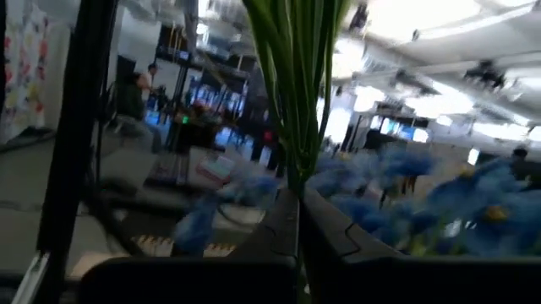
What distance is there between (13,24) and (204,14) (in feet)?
7.903

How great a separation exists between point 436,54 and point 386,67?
764mm

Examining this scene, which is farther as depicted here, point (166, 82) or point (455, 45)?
point (166, 82)

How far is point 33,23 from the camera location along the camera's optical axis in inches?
118.79

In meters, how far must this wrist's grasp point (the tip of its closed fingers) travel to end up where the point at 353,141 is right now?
5.287

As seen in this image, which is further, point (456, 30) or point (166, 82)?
point (166, 82)

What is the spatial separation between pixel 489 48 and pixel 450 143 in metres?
1.753

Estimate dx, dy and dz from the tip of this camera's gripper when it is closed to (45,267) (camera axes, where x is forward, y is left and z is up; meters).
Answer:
(0.306, 0.360, -0.156)

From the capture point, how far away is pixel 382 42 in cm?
451.1

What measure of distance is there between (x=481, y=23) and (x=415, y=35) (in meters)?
0.827

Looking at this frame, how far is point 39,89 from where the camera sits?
3.355 m

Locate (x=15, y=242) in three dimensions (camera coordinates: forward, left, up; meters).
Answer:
(1.749, 1.660, -0.577)

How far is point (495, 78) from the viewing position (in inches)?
177.01

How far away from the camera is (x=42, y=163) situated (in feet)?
9.704

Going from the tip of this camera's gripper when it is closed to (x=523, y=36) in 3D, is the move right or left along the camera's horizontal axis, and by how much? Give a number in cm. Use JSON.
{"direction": "right", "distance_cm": 293.5}

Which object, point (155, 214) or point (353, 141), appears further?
point (353, 141)

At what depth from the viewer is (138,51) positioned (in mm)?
4689

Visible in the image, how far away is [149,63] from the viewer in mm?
4679

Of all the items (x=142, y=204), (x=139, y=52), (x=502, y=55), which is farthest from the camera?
(x=139, y=52)

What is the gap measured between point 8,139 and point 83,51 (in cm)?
381.3

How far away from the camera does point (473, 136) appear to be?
4.779m

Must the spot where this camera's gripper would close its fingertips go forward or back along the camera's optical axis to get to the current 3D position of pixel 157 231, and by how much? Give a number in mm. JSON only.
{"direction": "forward", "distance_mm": 687}

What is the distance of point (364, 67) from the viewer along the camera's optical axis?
15.619 feet

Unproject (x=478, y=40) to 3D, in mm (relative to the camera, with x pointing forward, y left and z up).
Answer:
(3538, -2672, 1479)

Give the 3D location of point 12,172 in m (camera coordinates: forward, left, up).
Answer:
(2.582, 2.485, -0.185)

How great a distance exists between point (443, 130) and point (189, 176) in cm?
517.7

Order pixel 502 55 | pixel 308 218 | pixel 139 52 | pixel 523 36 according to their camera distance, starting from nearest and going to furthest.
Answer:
1. pixel 308 218
2. pixel 523 36
3. pixel 502 55
4. pixel 139 52
